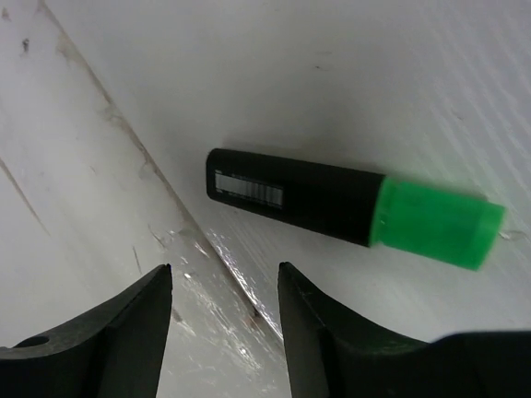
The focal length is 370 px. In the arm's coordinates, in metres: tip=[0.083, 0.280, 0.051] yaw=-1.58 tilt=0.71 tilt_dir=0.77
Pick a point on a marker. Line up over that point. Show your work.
Marker: at (368, 209)
Going straight down, the gripper lands at: (259, 243)
Error right in the picture ≈ 0.050 m
Error up in the picture ≈ 0.031 m
Picture right, in the arm's axes = (cos(yaw), sin(yaw)) = (cos(-1.58), sin(-1.58)) = (-0.009, -1.000)
Picture up, in the arm's axes = (-sin(yaw), cos(yaw)) = (1.000, -0.009)
Move = error right * picture right + error up * picture up = 0.050 * (-0.009, -1.000) + 0.031 * (1.000, -0.009) = (0.031, -0.050) m
New position = tip + move = (0.083, 0.280) + (0.031, -0.050) = (0.114, 0.230) m
Distance to move = sqrt(0.031^2 + (-0.050)^2) = 0.059 m
Lined up to begin with (within 0.02 m)? 0.059 >= 0.02, so no
